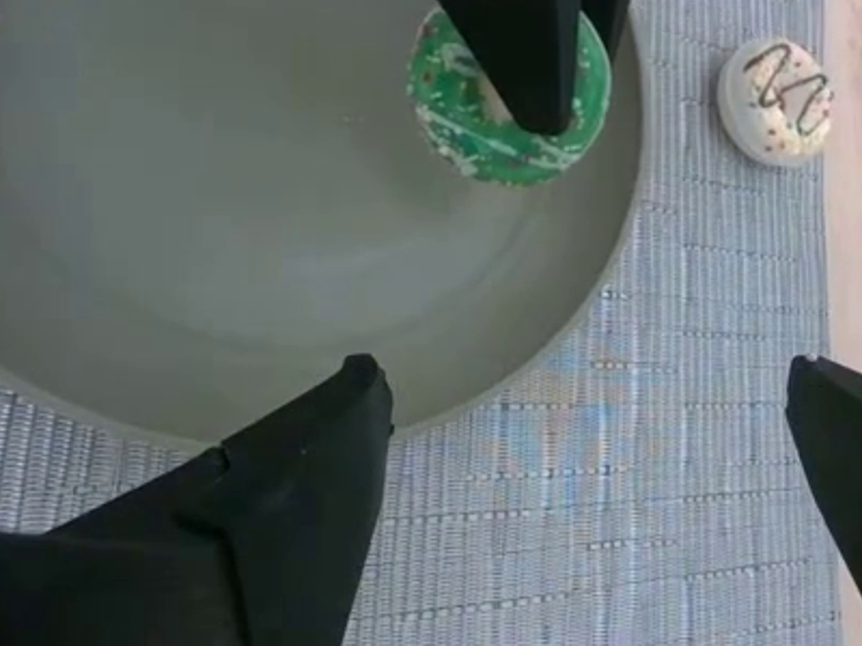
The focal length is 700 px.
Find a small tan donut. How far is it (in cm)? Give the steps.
Location: (774, 97)
Opposite edges: (775, 39), (775, 164)
Size in the image = 164 − 39 = 125 px
Actual size ≈ 4.6 cm
Depth = focal length × actual size ÷ size in the image = 700 × 4.6 ÷ 125 = 25.8 cm
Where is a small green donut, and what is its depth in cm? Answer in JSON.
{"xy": [503, 153], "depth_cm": 16.7}
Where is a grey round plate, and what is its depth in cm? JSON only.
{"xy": [151, 205], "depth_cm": 16.7}
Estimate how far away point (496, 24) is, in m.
0.14
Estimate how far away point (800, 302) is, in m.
0.27
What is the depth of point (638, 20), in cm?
25.1
